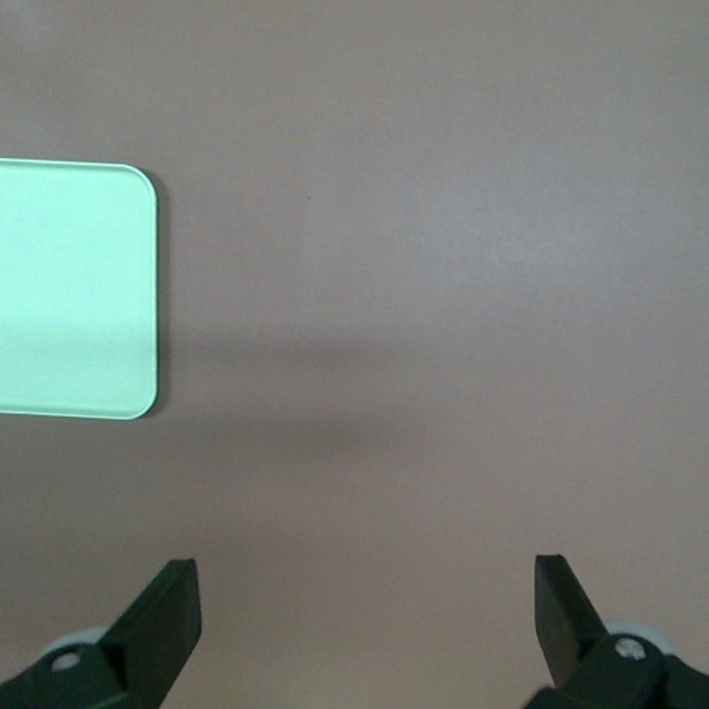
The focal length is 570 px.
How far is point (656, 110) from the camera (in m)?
0.57
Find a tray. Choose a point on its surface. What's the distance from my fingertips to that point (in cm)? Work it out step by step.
Where the fingertips would meet: pixel (367, 565), depth ≈ 16.4 cm
Tray: pixel (42, 247), depth ≈ 59.2 cm
Ahead = object depth - fingertip depth = 59.2 - 16.4 = 42.8 cm
Right of the fingertips ≈ -36.9 cm
Down from the fingertips ≈ -17.4 cm
Distance = √(ahead² + right² + down²) = √(42.8² + (-36.9)² + (-17.4)²) = 59.1 cm
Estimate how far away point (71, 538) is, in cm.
63.9
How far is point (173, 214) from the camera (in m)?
0.59
